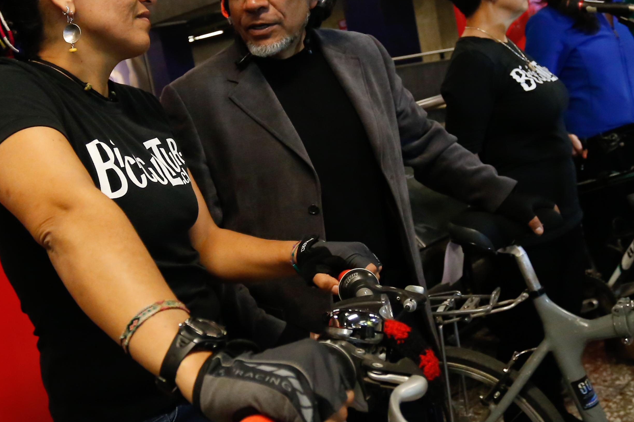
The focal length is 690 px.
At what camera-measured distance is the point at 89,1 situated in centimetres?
115

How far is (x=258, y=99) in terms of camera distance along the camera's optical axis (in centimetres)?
163

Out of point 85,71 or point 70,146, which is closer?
point 70,146

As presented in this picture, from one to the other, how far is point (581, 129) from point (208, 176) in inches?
69.0

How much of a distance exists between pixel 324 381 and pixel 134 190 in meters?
0.51

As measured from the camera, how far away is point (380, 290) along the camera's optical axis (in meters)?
1.01

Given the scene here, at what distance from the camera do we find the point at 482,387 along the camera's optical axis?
2.07m

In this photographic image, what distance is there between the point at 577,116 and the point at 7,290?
7.13ft

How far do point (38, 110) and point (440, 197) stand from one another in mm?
1986

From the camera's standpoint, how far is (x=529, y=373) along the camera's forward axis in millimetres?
1940

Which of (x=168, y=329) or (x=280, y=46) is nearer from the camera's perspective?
(x=168, y=329)

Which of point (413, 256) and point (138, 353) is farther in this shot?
point (413, 256)

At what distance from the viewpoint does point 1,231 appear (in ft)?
3.49

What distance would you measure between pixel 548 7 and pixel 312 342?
7.73 ft

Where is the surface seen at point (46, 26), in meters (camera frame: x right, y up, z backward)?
(-0.47, 0.32, -1.17)

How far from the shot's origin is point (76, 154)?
1.05 metres

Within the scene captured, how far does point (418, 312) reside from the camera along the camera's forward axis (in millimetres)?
1689

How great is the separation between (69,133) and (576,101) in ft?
7.30

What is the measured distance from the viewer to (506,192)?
1.94 meters

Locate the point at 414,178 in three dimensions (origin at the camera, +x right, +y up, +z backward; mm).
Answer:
(400, 139, -2835)

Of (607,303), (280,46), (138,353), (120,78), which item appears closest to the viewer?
(138,353)

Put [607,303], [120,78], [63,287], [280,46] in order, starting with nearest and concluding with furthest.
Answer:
[63,287], [280,46], [607,303], [120,78]

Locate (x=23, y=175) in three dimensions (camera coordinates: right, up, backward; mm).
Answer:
(-404, 51, -941)
